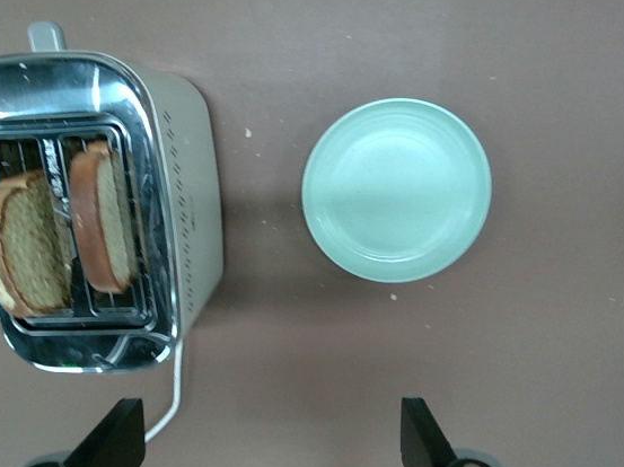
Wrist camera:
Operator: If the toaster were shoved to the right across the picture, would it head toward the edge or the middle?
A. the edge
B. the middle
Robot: B
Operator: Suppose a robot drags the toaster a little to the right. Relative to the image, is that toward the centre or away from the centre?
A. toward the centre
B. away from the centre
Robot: A
